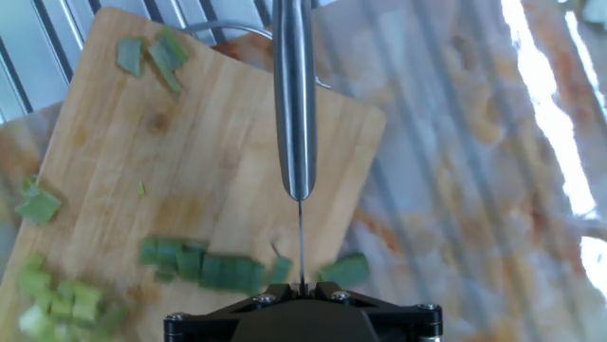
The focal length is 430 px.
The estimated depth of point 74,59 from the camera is 33.9 centimetres.
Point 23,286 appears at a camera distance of 32.7 centimetres.
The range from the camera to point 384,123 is 34.3 centimetres.
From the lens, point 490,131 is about 36.5 centimetres away.
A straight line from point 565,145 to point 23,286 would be 45.5 centimetres long.
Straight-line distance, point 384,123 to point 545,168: 15.1 centimetres.
